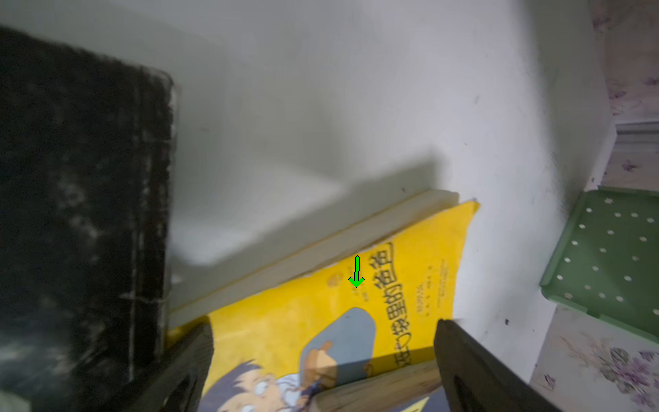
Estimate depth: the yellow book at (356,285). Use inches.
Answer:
The depth is 5.2 inches.
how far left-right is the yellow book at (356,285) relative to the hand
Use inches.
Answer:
Estimate: 0.7 inches right.
